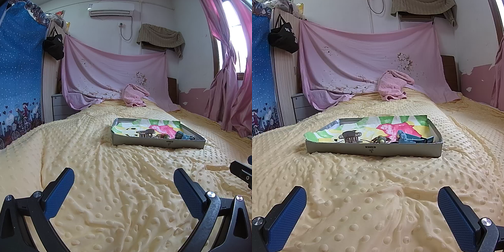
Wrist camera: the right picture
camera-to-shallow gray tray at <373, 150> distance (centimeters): 35.1
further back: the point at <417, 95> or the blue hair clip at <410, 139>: point at <417, 95>
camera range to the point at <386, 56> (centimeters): 172.4
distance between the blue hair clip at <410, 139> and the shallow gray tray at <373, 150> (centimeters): 9.2
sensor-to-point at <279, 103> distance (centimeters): 132.6
